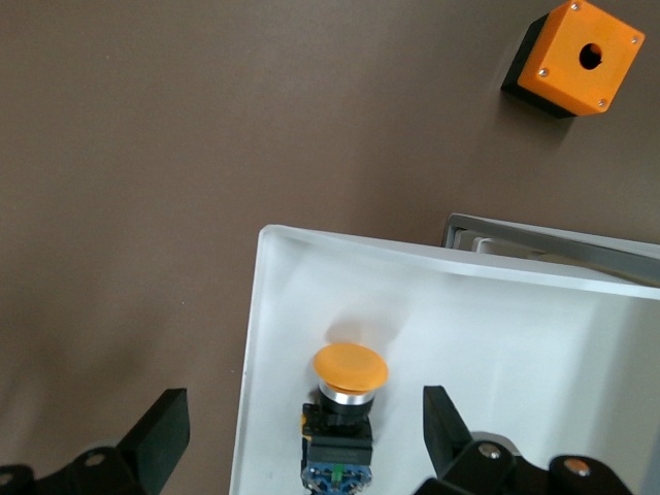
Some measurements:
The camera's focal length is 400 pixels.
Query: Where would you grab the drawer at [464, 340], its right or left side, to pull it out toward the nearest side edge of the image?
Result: right
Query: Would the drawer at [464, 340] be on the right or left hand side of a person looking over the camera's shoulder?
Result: right
